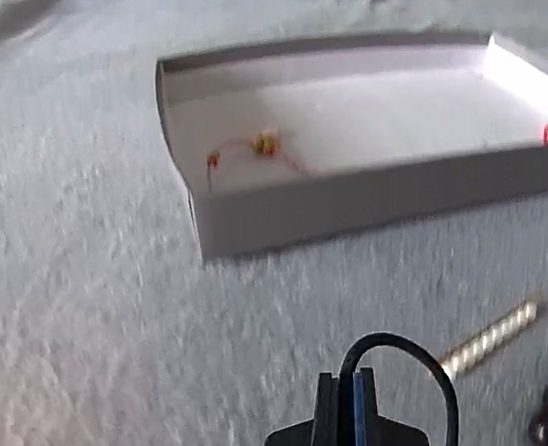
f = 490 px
### How far is point (113, 205) from where the picture was taken (centimeters)? Answer in JSON.
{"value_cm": 25.9}

### how far is point (331, 46) from point (91, 141) in real life
Report lengths in centimeters. Answer in JSON.
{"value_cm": 19.2}

### How far is point (166, 292) from me, looking through this camera (centimeters)? Answer in JSON.
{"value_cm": 20.6}

### Judge whether point (149, 251) lies more than 14 centimeters away from the camera. Answer in JSON.
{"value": true}

